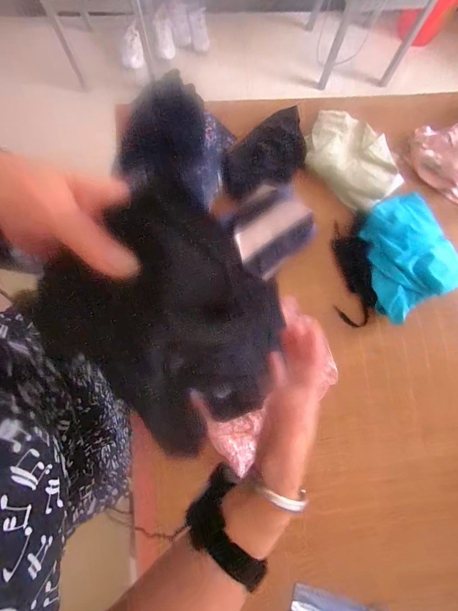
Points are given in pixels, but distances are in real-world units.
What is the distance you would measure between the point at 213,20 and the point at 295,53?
51.0cm

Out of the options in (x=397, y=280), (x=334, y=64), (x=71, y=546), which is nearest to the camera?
(x=71, y=546)

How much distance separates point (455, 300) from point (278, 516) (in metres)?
0.827

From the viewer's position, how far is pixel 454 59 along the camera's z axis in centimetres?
156.6

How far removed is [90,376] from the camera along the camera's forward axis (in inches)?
15.18

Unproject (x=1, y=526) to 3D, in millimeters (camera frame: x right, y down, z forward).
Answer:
(-117, 114, 136)

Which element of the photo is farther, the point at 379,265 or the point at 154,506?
the point at 379,265

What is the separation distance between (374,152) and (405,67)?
3.929 feet

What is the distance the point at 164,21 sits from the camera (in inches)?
59.23

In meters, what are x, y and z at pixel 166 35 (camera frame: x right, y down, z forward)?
(-0.326, -1.393, 1.487)

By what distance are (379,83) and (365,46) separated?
0.276m

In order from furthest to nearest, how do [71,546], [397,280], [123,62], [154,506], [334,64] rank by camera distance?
[123,62], [334,64], [397,280], [154,506], [71,546]

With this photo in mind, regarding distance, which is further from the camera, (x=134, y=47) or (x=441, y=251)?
(x=134, y=47)

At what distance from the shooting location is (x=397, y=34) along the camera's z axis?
1.305m

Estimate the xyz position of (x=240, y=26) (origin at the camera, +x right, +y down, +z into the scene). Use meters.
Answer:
(0.065, -1.553, 1.603)

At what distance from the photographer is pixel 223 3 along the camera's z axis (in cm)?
158.7

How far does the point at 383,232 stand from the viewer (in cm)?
71.1

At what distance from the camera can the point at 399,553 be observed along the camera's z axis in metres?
0.590

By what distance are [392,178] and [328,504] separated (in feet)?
2.778

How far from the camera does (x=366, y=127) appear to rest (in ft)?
2.558

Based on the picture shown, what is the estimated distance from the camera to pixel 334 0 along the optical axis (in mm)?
1518

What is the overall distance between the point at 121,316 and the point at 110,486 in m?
0.272

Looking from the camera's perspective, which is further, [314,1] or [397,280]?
[314,1]
